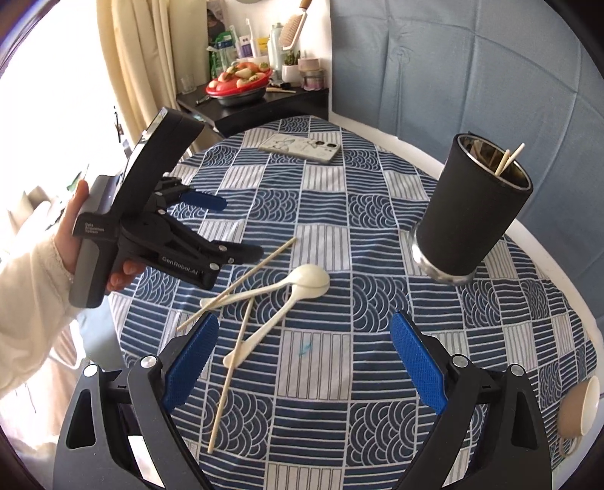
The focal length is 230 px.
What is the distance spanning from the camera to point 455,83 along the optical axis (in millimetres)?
273

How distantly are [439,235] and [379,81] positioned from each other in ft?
1.358

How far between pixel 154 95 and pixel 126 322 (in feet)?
3.073

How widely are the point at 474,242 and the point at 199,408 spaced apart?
343 millimetres

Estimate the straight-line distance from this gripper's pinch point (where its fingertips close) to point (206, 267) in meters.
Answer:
0.070

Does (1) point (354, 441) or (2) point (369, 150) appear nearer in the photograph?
(1) point (354, 441)

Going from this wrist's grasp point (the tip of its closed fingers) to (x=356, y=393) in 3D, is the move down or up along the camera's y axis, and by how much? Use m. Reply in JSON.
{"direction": "down", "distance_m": 0.104}

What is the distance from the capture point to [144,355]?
21.4 centimetres

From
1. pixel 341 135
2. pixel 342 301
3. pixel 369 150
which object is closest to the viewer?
pixel 342 301

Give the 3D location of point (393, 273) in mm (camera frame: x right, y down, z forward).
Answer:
(115, 28, 274)

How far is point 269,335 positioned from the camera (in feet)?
0.768

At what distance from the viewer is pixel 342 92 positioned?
520 mm

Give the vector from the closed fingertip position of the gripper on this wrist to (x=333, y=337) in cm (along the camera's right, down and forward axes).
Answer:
(3.3, 5.4, 10.2)

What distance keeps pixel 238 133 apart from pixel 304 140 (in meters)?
0.161

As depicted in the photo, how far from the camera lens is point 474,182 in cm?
16.4

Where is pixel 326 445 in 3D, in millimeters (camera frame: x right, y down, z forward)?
(24, 185, 162)

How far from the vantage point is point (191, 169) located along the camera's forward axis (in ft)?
1.409

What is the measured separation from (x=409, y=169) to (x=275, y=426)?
46.4 cm

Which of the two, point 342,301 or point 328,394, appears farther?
point 342,301

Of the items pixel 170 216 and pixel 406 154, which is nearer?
pixel 170 216

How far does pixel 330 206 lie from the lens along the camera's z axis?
34.1 cm

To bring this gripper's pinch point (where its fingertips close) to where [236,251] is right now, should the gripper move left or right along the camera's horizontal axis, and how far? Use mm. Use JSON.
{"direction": "left", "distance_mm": 54}

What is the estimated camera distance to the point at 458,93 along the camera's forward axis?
0.282m

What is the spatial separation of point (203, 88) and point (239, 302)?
95.0 cm

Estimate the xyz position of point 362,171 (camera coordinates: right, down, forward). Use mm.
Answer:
(112, -144, 398)

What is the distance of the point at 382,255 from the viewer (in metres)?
0.290

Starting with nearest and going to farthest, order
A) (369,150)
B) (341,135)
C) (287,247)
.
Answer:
(287,247) < (369,150) < (341,135)
